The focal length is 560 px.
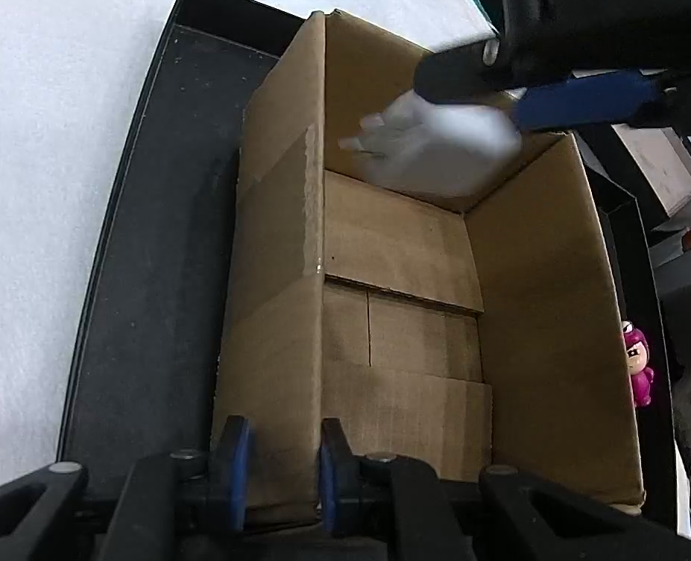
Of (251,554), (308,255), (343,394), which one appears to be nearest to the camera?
(308,255)

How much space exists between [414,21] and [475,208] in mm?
221

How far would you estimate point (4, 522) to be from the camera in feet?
0.22

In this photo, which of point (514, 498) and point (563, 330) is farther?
point (563, 330)

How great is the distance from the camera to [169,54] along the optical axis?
0.30 m

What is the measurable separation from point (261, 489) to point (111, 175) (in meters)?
0.18

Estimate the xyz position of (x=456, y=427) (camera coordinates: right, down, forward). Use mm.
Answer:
(57, 73, 268)

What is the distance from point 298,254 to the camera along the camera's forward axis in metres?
0.17

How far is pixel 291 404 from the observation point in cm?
14.3

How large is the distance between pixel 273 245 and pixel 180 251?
84 mm

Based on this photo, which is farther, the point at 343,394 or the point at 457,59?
the point at 343,394

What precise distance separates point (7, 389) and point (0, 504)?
14.3 cm

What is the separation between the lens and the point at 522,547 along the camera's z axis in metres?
0.07

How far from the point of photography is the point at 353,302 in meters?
0.28

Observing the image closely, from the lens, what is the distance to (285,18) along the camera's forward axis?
0.32m

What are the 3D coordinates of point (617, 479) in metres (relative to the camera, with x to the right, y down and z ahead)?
(0.118, 0.083, 0.206)

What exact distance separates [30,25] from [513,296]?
309mm

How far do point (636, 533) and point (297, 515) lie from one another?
8.6cm

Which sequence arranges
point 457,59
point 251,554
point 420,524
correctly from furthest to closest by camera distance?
point 251,554 > point 457,59 > point 420,524

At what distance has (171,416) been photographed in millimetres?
217

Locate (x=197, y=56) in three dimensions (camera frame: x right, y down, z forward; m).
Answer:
(-0.087, -0.137, 0.310)

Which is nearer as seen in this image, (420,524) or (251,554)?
(420,524)

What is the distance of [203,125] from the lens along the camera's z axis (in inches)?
11.40
